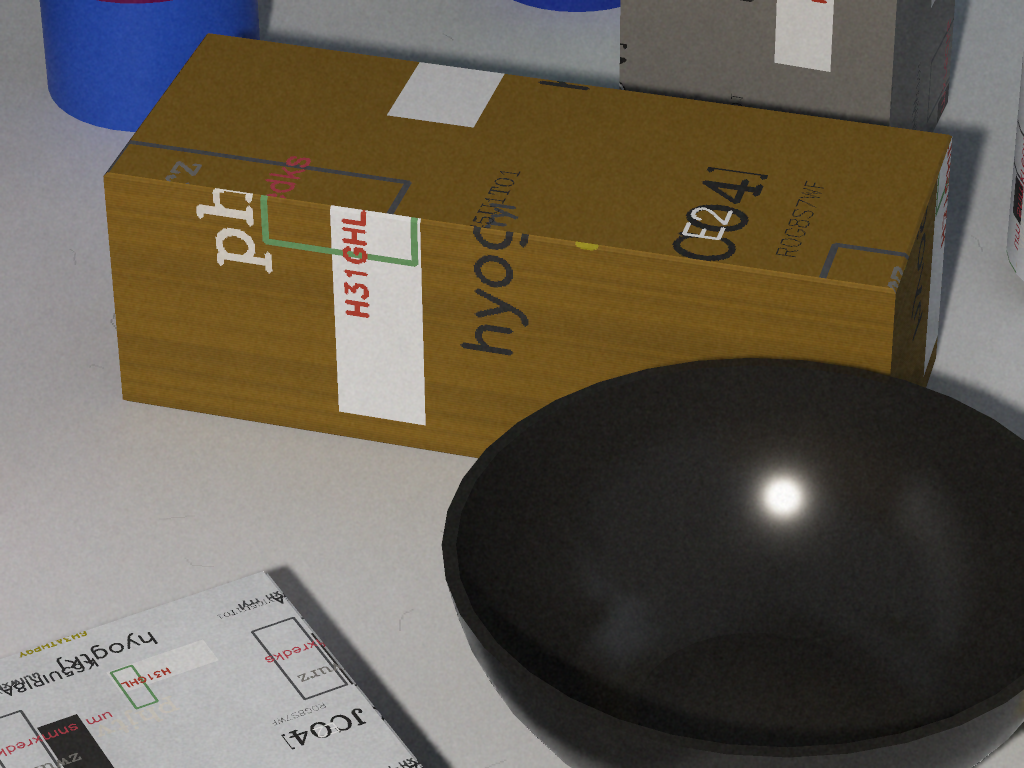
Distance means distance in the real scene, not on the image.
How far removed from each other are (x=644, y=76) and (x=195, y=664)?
0.25 meters

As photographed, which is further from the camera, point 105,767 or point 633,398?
point 633,398

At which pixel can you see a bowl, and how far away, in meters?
[749, 570], 0.787 meters

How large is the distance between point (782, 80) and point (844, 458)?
15.1 centimetres

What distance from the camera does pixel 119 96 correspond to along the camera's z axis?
37.77 inches

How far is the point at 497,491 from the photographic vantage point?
2.485 feet

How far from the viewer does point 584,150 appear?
829 millimetres

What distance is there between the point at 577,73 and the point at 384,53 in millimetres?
56

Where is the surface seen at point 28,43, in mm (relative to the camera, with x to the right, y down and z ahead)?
(-138, -97, 1006)

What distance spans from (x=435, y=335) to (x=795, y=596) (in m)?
0.11

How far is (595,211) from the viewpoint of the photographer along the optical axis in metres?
0.81

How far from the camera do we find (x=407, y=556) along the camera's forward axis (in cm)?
80.8

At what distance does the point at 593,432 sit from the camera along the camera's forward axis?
2.552 feet

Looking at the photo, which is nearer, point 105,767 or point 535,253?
point 105,767

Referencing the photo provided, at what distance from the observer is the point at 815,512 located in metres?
0.79

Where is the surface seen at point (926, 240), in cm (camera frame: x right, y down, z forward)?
(9.6, -3.3, 81.7)

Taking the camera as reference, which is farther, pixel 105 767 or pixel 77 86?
pixel 77 86

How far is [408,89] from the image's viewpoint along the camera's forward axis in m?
0.85
